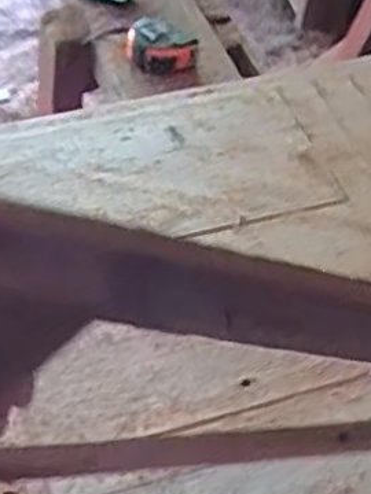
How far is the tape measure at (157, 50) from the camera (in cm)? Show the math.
Edge pixels: (125, 46), (197, 46)
Actual size ~ 8.8 cm
Size in pixels = 197 - 125 = 72 px
Focal length ~ 790 px
Depth = focal length * actual size / size in pixels = 790 * 8.8 / 72 = 96.6 cm
